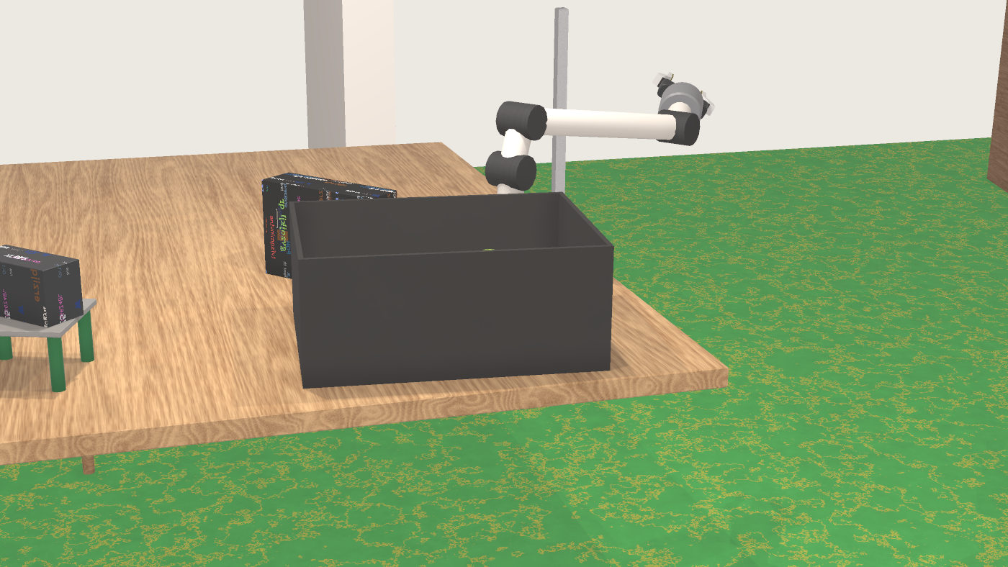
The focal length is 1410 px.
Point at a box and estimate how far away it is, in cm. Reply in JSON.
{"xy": [39, 286], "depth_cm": 173.6}
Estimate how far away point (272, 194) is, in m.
2.21
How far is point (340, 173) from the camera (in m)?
2.95
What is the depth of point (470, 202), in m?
2.06
